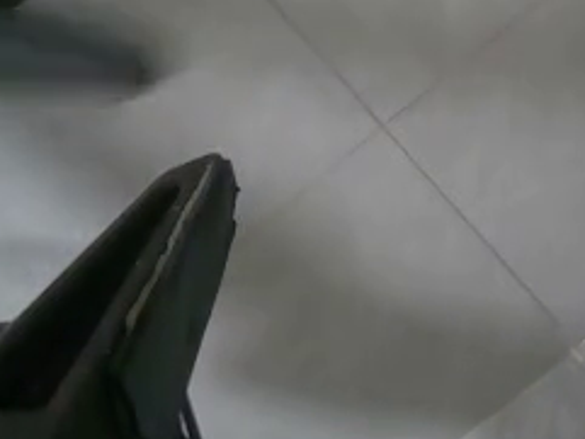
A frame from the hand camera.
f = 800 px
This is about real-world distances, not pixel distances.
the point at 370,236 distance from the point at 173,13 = 266mm
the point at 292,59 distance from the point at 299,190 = 124mm
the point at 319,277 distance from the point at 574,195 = 255mm
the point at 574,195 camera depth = 725mm
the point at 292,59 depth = 622mm
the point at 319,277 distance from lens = 759mm
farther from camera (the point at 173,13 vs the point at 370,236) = the point at 370,236
